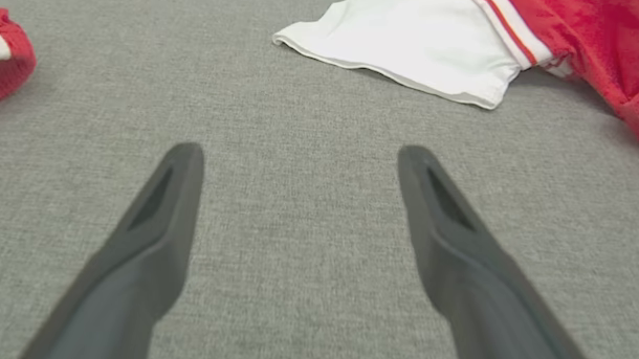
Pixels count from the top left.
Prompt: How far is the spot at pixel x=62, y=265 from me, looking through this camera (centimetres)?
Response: 18.5 centimetres from the camera.

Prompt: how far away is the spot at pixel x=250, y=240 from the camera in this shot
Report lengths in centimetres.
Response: 20.0 centimetres or so.

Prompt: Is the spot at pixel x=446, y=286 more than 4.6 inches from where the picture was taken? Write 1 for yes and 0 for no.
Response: 0

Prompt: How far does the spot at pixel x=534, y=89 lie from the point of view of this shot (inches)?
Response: Maybe 11.7 inches.

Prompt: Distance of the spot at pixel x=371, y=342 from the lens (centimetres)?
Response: 17.7 centimetres or so.

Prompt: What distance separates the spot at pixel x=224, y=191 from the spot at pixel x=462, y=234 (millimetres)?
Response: Close to 145 millimetres.

